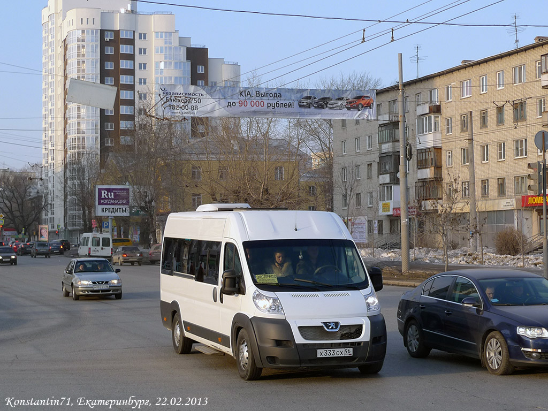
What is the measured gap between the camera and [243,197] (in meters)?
41.0

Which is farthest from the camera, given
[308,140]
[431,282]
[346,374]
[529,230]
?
[308,140]

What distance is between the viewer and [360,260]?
32.1 feet

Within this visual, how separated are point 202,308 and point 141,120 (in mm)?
52827

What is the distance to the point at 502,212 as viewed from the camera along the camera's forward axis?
5481 centimetres

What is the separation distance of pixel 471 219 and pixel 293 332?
43.9 metres

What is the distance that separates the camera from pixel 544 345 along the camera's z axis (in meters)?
8.72

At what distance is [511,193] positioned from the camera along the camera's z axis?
53.8 m

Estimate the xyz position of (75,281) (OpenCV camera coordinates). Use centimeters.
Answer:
(-653, 251, 2288)

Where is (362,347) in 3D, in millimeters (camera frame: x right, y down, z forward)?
(1108, 1781, 8758)

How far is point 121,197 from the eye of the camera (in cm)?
6262

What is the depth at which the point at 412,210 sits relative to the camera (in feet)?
136

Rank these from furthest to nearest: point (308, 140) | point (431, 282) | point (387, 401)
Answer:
point (308, 140) > point (431, 282) > point (387, 401)

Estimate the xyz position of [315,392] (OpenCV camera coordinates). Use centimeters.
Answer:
(49, 223, 830)

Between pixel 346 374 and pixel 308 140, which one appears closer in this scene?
pixel 346 374

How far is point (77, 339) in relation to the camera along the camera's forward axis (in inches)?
539

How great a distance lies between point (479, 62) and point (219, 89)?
35.2m

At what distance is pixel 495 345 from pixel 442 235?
23.7m

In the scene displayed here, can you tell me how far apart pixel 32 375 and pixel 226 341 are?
2.74 meters

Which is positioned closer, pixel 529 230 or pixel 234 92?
pixel 234 92

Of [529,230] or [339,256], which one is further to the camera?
[529,230]

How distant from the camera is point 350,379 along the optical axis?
9133 millimetres

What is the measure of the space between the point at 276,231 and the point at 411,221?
49869 mm
